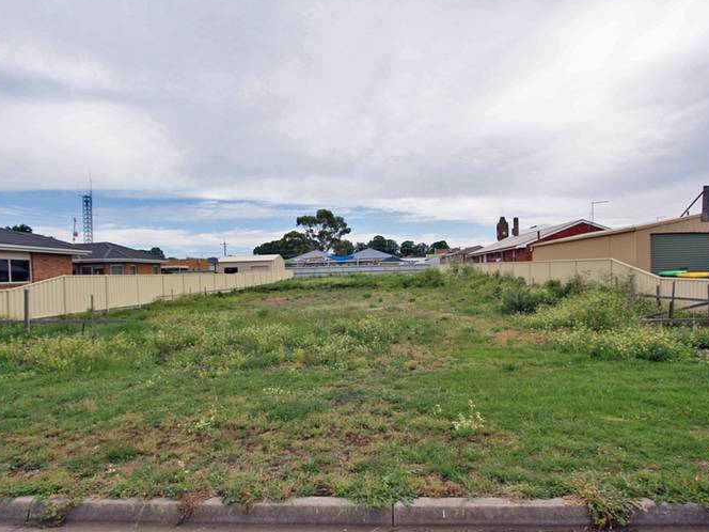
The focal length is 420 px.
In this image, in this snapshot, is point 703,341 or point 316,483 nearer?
point 316,483

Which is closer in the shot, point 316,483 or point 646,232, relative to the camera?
point 316,483

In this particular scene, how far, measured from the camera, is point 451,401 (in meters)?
5.09

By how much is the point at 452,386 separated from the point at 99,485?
417 centimetres

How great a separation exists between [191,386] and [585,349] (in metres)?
6.81

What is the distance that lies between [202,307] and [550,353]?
50.2 feet

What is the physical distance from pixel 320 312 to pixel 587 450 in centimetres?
1168

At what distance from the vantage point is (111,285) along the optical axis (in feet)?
58.4

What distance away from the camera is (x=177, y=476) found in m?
3.48

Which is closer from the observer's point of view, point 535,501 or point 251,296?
point 535,501

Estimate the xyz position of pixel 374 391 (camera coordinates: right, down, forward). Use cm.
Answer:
(27, 172, 567)

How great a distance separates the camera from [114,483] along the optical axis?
3.45m

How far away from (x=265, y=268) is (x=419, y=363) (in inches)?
1789

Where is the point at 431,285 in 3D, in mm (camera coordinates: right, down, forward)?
(5392, 1417, 29153)

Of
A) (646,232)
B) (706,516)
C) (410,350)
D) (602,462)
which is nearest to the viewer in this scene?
(706,516)

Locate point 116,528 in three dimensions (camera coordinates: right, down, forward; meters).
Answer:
(-1.81, 2.00, 3.11)

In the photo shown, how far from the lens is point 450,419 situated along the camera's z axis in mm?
4549

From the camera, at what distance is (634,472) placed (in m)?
3.38

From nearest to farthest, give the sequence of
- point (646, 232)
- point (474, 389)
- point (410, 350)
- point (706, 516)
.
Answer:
point (706, 516), point (474, 389), point (410, 350), point (646, 232)

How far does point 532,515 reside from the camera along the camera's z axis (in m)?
3.04

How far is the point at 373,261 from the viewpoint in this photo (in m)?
60.2

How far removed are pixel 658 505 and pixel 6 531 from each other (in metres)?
4.86

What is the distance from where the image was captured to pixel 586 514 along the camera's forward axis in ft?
9.84
